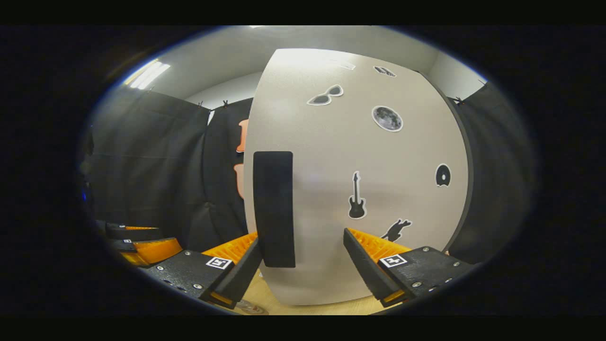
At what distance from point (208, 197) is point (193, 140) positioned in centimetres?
48.3

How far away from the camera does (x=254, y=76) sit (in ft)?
5.963

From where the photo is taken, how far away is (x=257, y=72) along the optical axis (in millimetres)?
1786

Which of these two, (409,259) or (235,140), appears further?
(235,140)

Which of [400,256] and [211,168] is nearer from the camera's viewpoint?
[400,256]

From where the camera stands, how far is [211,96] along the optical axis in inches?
68.66

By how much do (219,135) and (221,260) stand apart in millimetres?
1057

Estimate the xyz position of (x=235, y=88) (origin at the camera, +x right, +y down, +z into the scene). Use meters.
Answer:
(-1.044, -1.481, 1.791)

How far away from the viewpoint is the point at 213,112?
3.270 ft

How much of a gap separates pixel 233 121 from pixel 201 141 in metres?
0.289

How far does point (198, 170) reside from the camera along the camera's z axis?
0.853 metres

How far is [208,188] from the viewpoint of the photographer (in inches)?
37.13

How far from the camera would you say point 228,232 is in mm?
748

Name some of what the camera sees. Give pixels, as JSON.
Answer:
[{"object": "black handle", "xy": [273, 208]}, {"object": "cabinet door", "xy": [360, 189]}]

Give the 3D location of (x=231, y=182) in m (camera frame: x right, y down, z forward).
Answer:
(-0.528, 0.068, 1.009)

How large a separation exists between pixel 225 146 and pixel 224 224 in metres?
0.622

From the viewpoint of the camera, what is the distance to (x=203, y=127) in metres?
0.909
